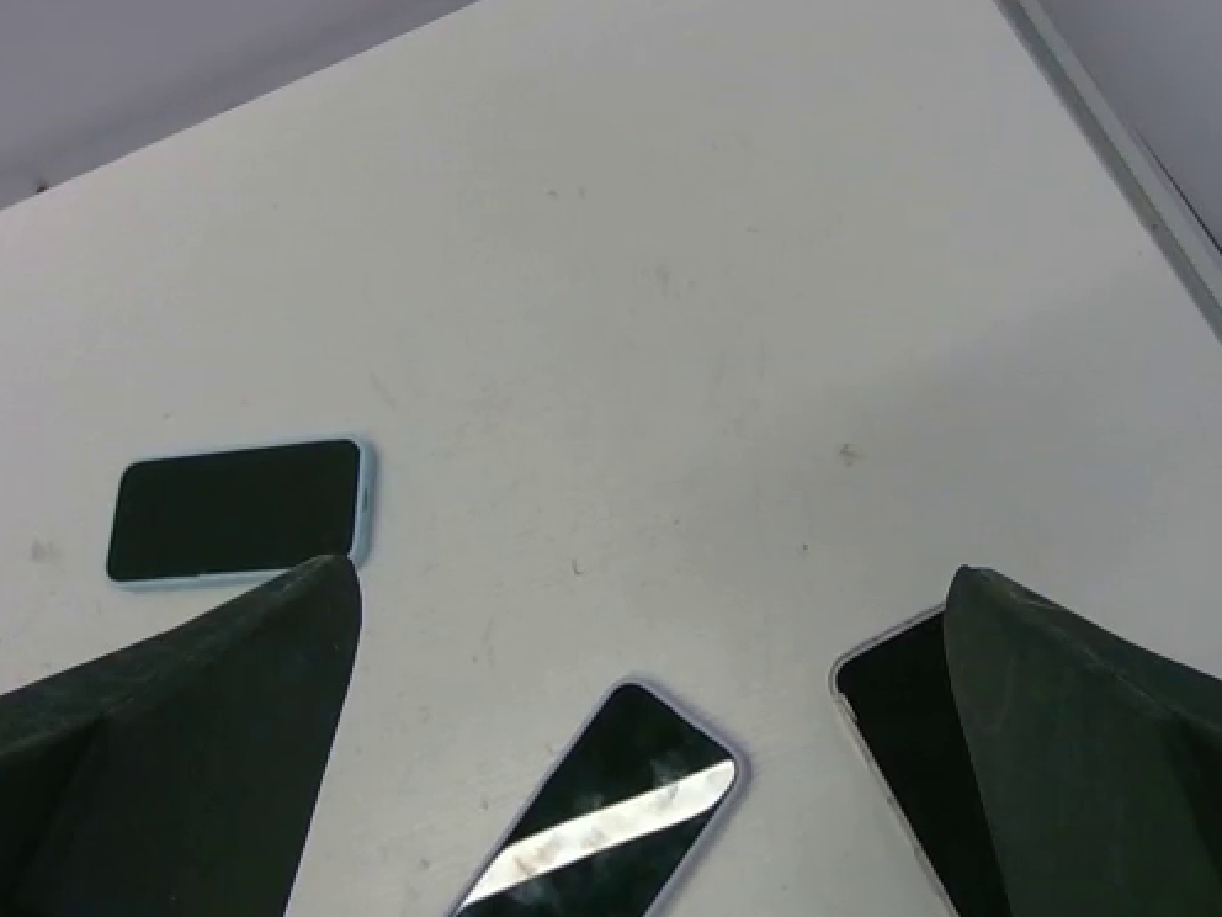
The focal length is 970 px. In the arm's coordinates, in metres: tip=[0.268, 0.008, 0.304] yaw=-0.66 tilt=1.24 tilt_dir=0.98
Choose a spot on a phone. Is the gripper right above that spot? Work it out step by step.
Phone: pixel (590, 859)
Where the gripper would land: (802, 745)
Gap right in the image ≈ -0.093 m
Gap up in the image ≈ -0.047 m
Image right, in the arm's axes = (cos(yaw), sin(yaw)) = (cos(-0.66), sin(-0.66)) = (0.790, -0.613)
Image up, in the arm's axes = (-sin(yaw), cos(yaw)) = (0.613, 0.790)
Move = gap right * image right + gap up * image up = -0.093 * (0.790, -0.613) + (-0.047) * (0.613, 0.790) = (-0.102, 0.020) m
Target = tip + move = (0.268, 0.008) + (-0.102, 0.020) = (0.166, 0.028) m
Distance to move = sqrt((-0.102)^2 + 0.020^2) = 0.104 m
Lined up (within 0.02 m)? 0.104 >= 0.02, so no
